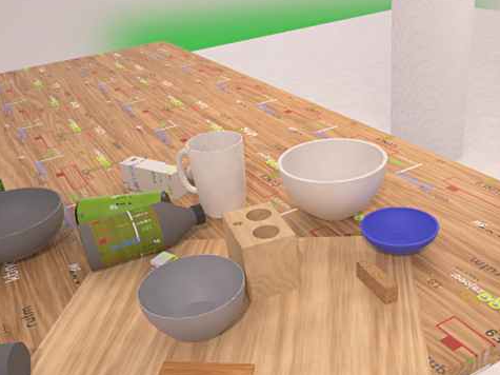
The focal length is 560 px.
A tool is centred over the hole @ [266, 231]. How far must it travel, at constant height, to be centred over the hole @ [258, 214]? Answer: 0.04 metres.
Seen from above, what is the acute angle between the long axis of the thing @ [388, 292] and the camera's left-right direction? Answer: 69 degrees.
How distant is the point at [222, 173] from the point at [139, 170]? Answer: 0.20 metres.
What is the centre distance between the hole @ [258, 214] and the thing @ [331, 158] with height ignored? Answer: 0.17 metres.
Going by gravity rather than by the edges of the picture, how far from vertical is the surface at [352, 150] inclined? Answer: 9 degrees.
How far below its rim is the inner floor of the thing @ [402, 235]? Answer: 0.03 metres.
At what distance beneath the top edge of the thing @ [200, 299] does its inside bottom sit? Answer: 0.05 metres.
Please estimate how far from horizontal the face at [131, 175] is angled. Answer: 90 degrees.
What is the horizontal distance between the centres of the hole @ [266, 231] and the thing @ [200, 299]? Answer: 0.11 metres.
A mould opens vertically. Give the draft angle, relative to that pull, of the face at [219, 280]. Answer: 27 degrees.
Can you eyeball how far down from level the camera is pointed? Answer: 26 degrees.
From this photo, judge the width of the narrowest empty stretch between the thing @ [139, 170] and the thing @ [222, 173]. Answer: 0.02 metres.
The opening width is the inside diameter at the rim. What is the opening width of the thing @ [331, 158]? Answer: 0.15 metres.
